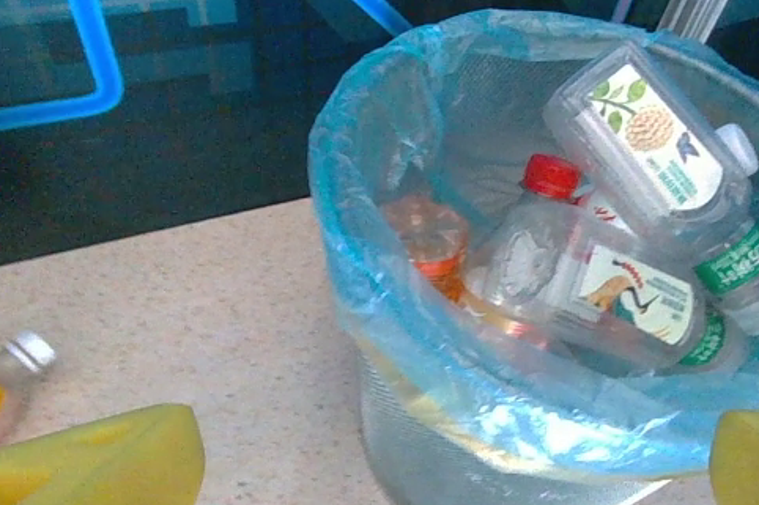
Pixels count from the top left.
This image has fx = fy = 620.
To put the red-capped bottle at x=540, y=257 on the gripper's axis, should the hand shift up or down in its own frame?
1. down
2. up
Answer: 1. down
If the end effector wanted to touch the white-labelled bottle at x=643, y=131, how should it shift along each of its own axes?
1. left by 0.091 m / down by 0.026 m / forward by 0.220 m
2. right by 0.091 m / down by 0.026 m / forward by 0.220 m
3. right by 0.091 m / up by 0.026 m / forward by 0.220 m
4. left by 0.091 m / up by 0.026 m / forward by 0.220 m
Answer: 2. right by 0.091 m / down by 0.026 m / forward by 0.220 m
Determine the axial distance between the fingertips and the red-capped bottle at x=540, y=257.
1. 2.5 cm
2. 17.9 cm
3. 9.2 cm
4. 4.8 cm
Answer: 2. 17.9 cm
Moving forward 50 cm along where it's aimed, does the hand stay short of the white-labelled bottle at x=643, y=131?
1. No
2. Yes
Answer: 1. No
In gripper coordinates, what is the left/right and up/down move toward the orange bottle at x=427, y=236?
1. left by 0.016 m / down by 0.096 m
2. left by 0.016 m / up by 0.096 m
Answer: 1. left by 0.016 m / down by 0.096 m
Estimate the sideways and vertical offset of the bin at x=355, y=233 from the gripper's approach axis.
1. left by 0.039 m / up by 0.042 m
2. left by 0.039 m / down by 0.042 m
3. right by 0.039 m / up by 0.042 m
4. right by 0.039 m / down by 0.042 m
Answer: 2. left by 0.039 m / down by 0.042 m
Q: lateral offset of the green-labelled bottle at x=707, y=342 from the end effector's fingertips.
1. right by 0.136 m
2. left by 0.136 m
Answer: 1. right by 0.136 m
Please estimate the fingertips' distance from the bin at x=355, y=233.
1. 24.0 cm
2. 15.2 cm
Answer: 2. 15.2 cm
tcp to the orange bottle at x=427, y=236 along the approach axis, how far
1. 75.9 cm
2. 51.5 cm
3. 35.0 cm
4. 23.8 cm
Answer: 4. 23.8 cm
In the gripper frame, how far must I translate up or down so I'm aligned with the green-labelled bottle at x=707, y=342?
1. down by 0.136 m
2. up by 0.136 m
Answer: 1. down by 0.136 m
